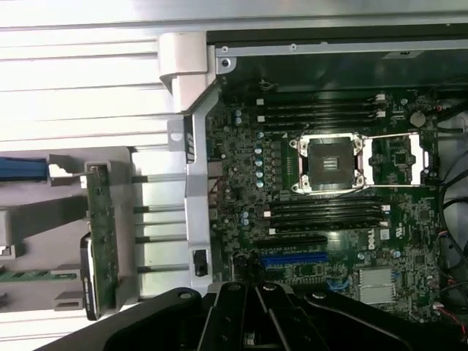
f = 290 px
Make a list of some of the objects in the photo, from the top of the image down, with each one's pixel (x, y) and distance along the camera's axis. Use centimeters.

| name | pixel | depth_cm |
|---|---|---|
| black cable | [448, 113] | 37.3 |
| black cable | [444, 130] | 37.5 |
| blue plastic part | [11, 169] | 27.7 |
| black cable | [464, 199] | 37.8 |
| green circuit board | [101, 210] | 31.5 |
| blue plastic part | [268, 260] | 36.2 |
| green circuit board | [391, 266] | 36.8 |
| green circuit board | [36, 275] | 35.1 |

